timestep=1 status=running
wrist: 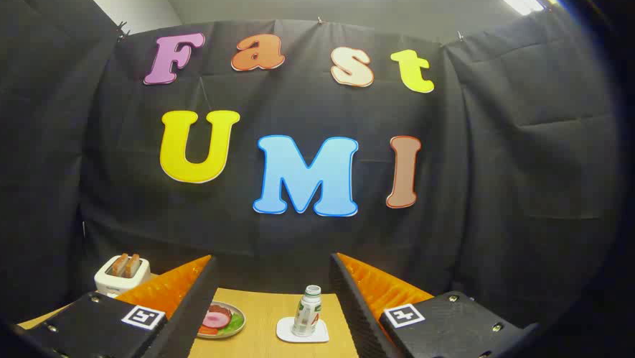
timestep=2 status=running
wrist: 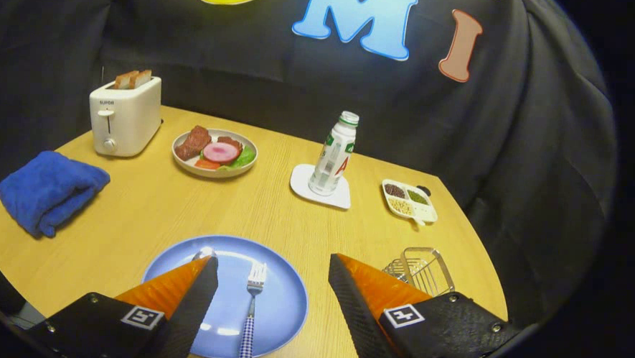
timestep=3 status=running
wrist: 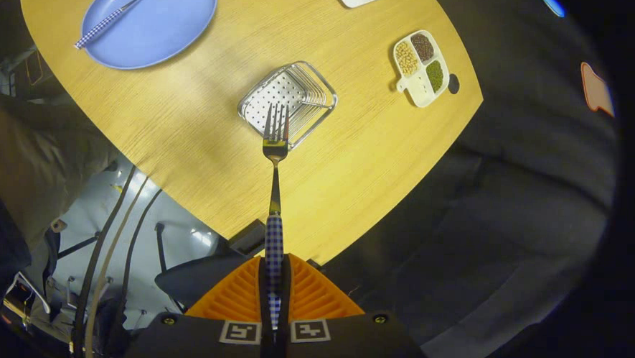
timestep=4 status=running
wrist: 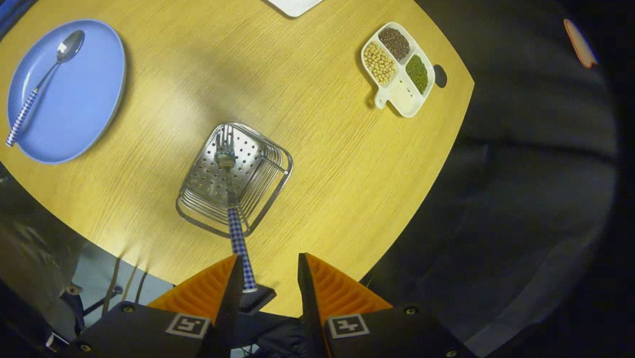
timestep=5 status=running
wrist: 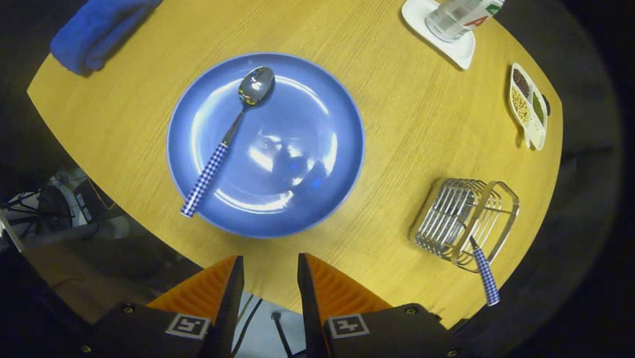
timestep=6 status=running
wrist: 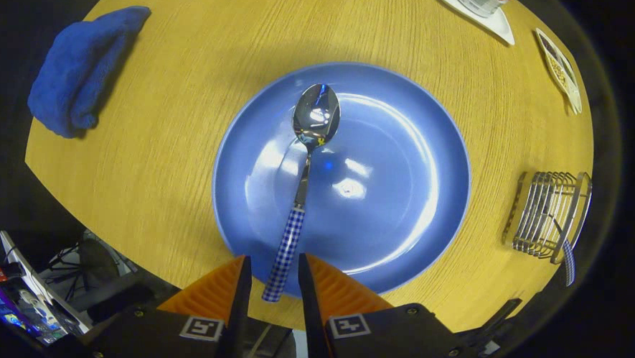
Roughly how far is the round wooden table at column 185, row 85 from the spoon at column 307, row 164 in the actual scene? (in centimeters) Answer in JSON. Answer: {"value_cm": 15.0}
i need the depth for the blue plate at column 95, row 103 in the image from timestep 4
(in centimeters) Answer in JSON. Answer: {"value_cm": 16.8}
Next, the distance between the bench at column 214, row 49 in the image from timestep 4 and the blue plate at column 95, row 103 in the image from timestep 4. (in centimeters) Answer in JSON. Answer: {"value_cm": 16.8}
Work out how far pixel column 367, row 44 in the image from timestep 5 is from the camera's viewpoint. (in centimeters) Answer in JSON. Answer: {"value_cm": 25.8}
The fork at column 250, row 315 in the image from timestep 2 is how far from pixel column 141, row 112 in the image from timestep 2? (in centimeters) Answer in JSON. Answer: {"value_cm": 49.3}
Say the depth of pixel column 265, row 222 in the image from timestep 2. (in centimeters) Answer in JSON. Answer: {"value_cm": 39.2}
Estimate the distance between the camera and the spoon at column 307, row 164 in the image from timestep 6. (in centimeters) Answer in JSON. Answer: {"value_cm": 17.7}
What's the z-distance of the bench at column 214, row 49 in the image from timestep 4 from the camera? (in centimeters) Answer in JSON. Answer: {"value_cm": 22.8}
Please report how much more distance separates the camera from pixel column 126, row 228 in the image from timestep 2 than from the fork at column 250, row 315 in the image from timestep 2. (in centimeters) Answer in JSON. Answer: {"value_cm": 3.8}
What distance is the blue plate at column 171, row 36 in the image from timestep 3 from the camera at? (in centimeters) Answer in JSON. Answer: {"value_cm": 21.5}
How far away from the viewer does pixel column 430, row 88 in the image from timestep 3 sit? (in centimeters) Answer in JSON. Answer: {"value_cm": 43.4}
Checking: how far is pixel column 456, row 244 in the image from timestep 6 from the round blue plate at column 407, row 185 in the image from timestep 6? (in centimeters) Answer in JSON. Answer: {"value_cm": 9.7}
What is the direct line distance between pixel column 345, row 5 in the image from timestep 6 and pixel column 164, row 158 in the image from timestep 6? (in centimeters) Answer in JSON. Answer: {"value_cm": 26.1}
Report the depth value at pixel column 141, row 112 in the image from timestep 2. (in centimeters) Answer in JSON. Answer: {"value_cm": 38.7}
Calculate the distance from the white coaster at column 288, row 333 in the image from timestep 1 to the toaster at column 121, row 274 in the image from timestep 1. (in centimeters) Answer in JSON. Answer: {"value_cm": 46.0}
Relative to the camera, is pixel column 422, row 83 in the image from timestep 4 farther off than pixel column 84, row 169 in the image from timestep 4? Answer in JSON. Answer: {"value": true}
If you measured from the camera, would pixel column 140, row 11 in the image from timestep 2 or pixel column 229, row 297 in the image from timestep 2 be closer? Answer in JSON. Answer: {"value": "pixel column 229, row 297 in the image from timestep 2"}
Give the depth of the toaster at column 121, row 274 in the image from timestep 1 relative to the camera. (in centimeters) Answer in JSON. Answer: {"value_cm": 37.9}
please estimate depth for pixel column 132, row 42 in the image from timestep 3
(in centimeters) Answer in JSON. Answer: {"value_cm": 19.2}
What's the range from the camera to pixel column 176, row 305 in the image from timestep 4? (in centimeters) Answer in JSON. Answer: {"value_cm": 7.5}
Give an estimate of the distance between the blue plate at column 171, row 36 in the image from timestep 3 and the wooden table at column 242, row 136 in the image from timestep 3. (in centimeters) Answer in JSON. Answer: {"value_cm": 20.6}
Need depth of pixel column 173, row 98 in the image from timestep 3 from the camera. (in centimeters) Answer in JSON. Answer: {"value_cm": 26.3}
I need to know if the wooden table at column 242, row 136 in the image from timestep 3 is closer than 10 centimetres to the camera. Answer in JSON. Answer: {"value": false}
